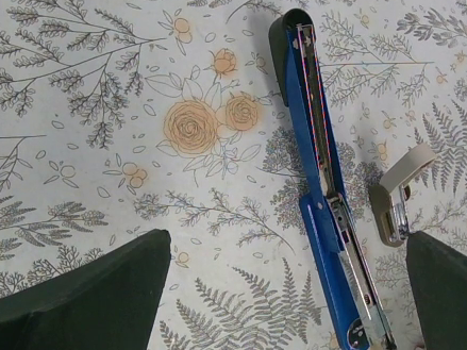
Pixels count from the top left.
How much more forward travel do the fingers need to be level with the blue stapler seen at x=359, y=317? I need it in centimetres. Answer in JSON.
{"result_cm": 6.0}
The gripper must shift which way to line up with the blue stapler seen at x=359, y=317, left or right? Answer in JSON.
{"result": "right"}
